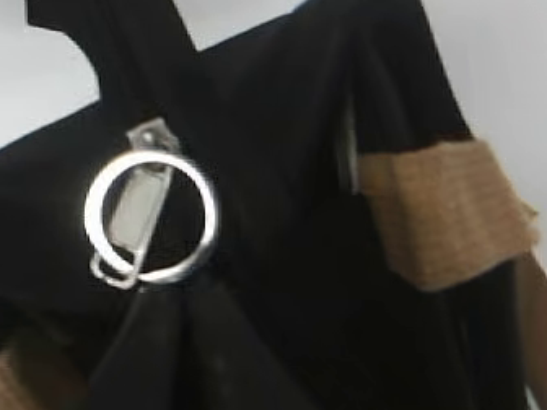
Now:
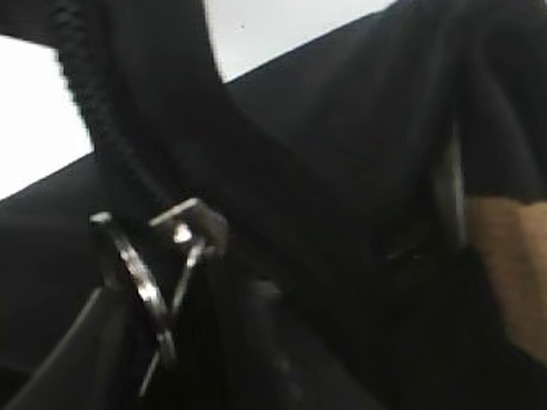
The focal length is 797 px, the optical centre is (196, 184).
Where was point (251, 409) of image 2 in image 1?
on the gripper
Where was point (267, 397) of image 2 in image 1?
on the gripper
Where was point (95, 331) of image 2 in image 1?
on the gripper
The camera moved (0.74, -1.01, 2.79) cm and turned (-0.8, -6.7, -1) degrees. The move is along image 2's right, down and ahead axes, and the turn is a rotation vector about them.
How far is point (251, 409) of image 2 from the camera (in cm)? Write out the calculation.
Same point in image 1: it moves with the camera, so can't triangulate
Depth by eye: about 10.6 cm
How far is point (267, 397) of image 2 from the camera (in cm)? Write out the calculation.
Same point in image 1: it moves with the camera, so can't triangulate
Depth by eye: about 9.4 cm
